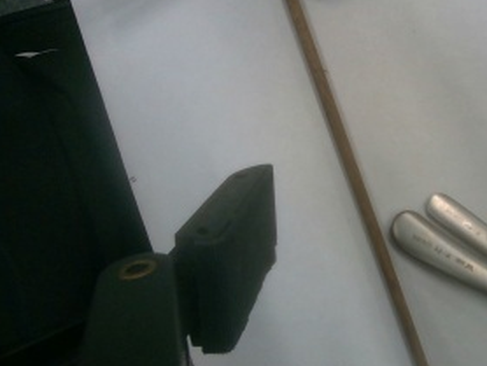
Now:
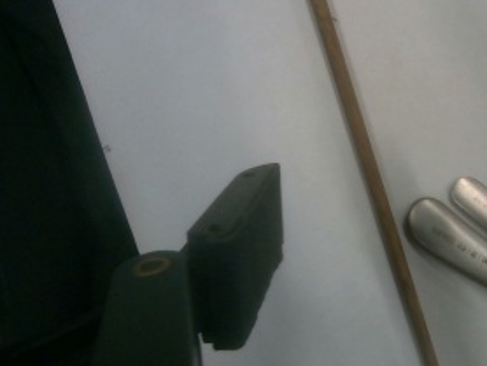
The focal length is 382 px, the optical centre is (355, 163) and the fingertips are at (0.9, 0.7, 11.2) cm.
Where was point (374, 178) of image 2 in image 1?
[362, 195]
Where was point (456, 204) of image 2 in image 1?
[431, 215]
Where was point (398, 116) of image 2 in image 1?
[380, 145]
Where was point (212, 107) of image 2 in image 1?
[223, 142]
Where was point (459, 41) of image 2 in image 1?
[427, 86]
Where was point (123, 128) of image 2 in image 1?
[147, 161]
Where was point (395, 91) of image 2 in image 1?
[377, 126]
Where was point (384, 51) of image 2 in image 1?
[367, 95]
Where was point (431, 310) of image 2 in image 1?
[415, 307]
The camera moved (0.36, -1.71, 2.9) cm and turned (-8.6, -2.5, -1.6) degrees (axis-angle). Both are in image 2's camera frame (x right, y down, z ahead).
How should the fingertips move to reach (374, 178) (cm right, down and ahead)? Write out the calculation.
Same point in image 1: (362, 195)
Lens distortion: small
Without the rotation = (362, 195) rotated by (8.6, 2.5, 1.6) degrees = (379, 138)
Disparity in y = 138 - 178 = -40 px
Pixels from centre = 138 - 163 = -25 px
Depth = (focal length * move down - pixels from centre * move ahead) / disparity = (382 * (-1.71) - (-25) * 2.9) / (-40) = (-653.22 - (-72.5)) / (-40) = -580.72 / (-40) = 14.5 cm
Right of the camera = (x - centre x) * depth / focal length = (374 - 355) * 14.5 / 382 = 0.7 cm
Down from the camera = (y - centre y) * depth / focal length = (178 - 163) * 14.5 / 382 = 0.6 cm
Offset = (right, down, depth) - fingertips = (0.7, 0.6, 14.5) - (0.9, 0.7, 11.2) = (-0.2, -0.1, 3.3) cm
Between the fingers? no
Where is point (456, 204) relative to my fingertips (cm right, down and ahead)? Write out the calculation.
Same point in image 1: (431, 215)
Lens distortion: small
Without the rotation = (431, 215) rotated by (8.6, 2.5, 1.6) degrees = (447, 160)
Disparity in y = 160 - 204 = -44 px
Pixels from centre = 160 - 163 = -3 px
Depth = (focal length * move down - pixels from centre * move ahead) / disparity = (382 * (-1.71) - (-3) * 2.9) / (-44) = (-653.22 - (-8.7)) / (-44) = -644.52 / (-44) = 14.6 cm
Right of the camera = (x - centre x) * depth / focal length = (456 - 355) * 14.6 / 382 = 3.9 cm
Down from the camera = (y - centre y) * depth / focal length = (204 - 163) * 14.6 / 382 = 1.6 cm
Offset = (right, down, depth) - fingertips = (3.9, 1.6, 14.6) - (0.9, 0.7, 11.2) = (3.0, 0.9, 3.4) cm
Between the fingers? no
